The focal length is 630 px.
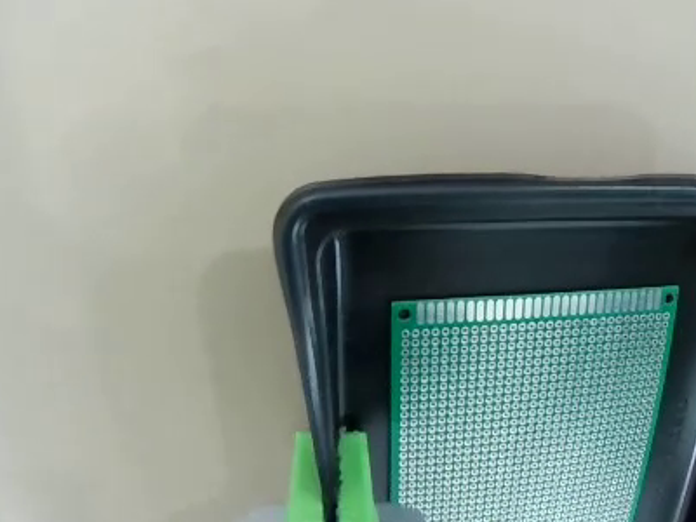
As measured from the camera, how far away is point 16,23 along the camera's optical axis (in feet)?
0.41

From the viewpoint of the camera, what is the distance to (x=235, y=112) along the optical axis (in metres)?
0.14

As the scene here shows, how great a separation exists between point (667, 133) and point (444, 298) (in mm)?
74

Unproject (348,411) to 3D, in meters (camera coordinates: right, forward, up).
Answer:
(0.000, 0.149, -0.036)

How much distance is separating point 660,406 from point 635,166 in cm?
6.6

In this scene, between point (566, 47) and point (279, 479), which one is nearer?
point (566, 47)

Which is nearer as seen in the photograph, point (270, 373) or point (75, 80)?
point (75, 80)

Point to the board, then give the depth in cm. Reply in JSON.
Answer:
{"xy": [533, 430], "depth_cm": 15.4}

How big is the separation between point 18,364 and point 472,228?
0.12 metres

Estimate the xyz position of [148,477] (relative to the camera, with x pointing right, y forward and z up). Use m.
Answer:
(-0.055, 0.161, -0.060)

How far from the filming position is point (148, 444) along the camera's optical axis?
0.16 metres

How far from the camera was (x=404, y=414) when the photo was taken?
0.15 m

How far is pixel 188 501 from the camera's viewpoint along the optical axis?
0.16 metres

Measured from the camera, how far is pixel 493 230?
138 mm

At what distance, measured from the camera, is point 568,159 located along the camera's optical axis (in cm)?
14.5

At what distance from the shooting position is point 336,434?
0.427 feet

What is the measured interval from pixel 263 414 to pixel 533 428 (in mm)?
71
